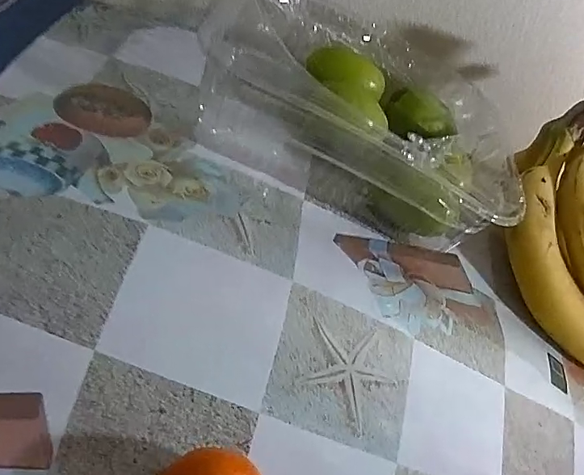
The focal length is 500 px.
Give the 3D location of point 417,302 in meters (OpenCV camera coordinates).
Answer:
(0.064, 0.031, 0.248)

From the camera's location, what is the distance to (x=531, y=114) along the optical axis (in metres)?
0.346

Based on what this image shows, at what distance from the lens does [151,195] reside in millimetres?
218

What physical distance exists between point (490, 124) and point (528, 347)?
5.93 inches

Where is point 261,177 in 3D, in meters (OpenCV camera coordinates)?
(-0.015, -0.031, 0.257)

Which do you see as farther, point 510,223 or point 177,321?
point 510,223

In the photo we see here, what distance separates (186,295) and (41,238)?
63mm

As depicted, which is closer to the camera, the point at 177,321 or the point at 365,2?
the point at 177,321

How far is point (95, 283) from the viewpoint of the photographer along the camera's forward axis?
0.584ft

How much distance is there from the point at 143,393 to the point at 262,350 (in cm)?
5.2

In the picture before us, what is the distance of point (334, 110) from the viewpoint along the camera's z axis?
0.233 m

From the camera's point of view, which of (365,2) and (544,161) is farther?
(365,2)

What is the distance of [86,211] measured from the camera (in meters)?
0.196

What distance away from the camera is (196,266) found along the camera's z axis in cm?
20.2

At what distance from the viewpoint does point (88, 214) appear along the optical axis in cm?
19.5

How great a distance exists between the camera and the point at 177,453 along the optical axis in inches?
6.16

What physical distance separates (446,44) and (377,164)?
0.485ft

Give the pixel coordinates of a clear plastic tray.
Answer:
(249, 103)
